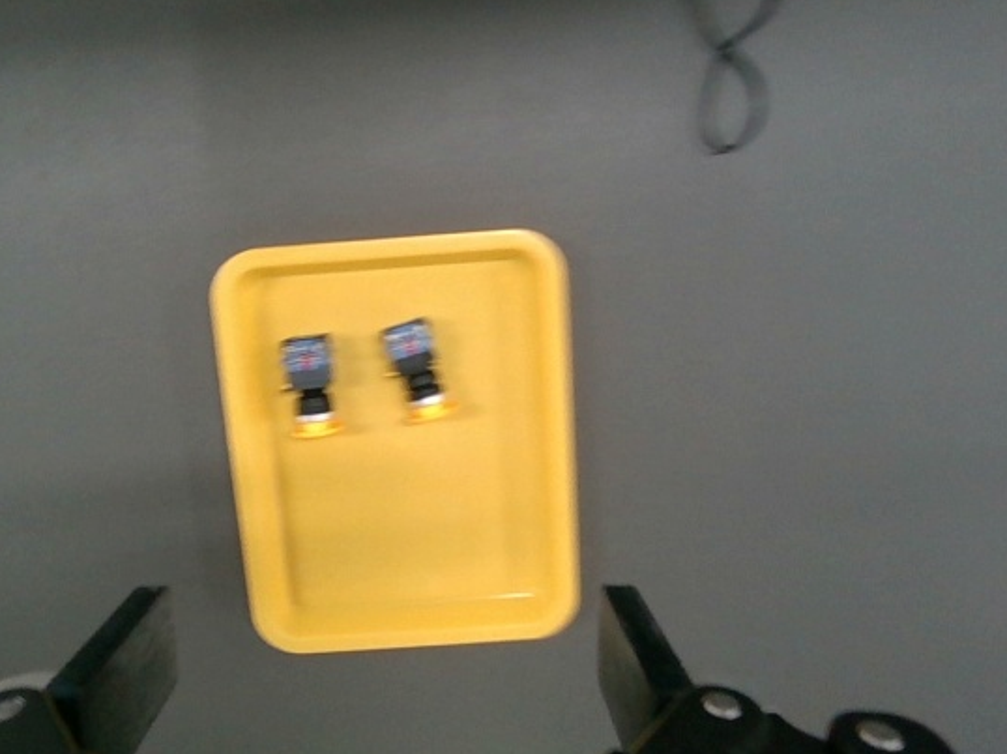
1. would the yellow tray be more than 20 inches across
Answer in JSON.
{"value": false}
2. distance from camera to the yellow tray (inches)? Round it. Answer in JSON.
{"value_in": 24}
